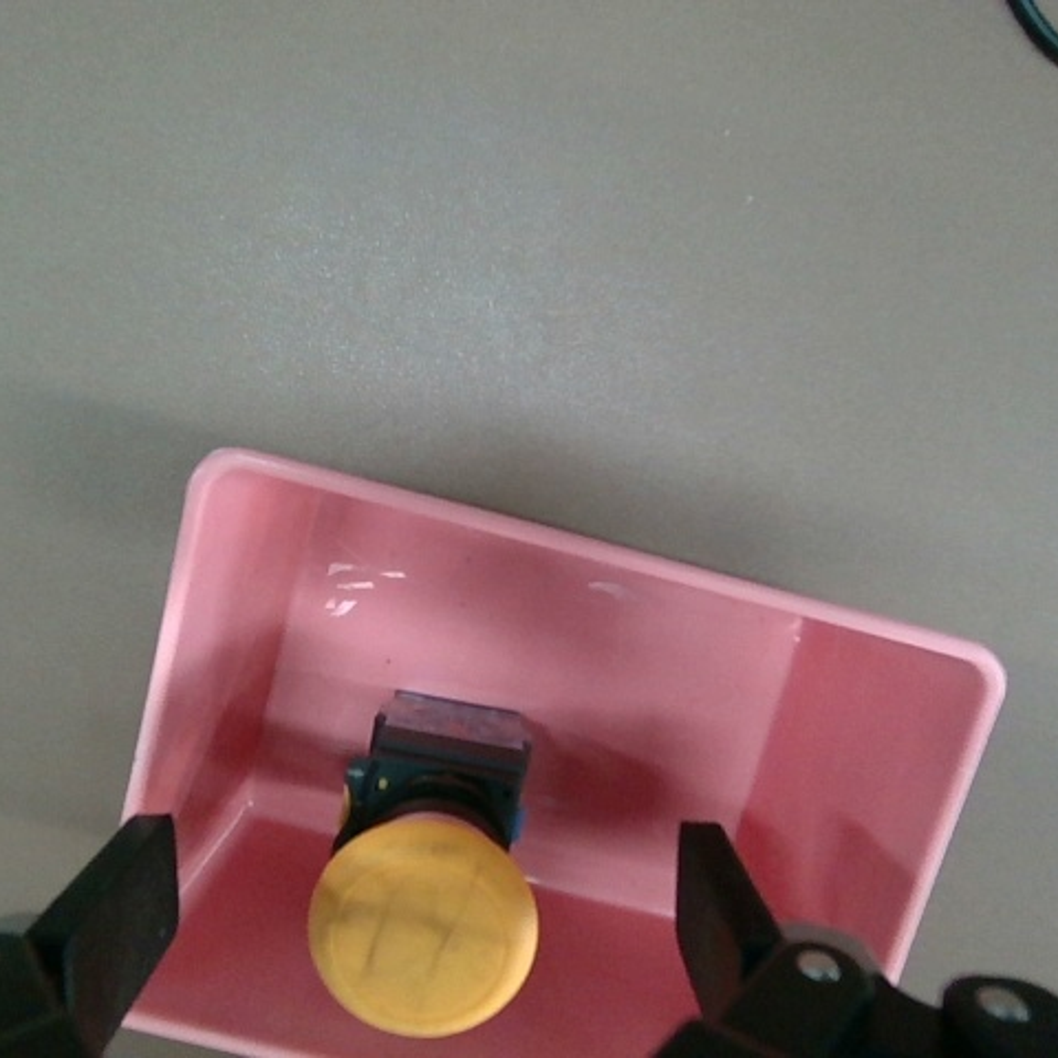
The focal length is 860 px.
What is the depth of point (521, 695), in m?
0.22
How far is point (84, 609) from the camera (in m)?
0.21
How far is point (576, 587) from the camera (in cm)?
21.4
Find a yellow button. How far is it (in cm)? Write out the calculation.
Location: (424, 915)
Edges: (309, 926), (536, 926)
Size in pixels = 536 - 309 = 227 px
Actual size ~ 3.8 cm
Depth = focal length * actual size / size in pixels = 860 * 3.8 / 227 = 14.4 cm
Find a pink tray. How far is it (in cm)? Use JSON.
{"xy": [684, 693], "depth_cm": 21.8}
